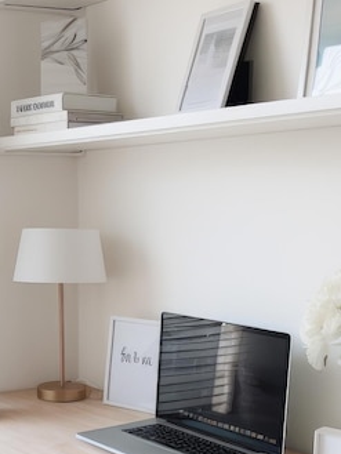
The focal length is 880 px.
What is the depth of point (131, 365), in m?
2.28
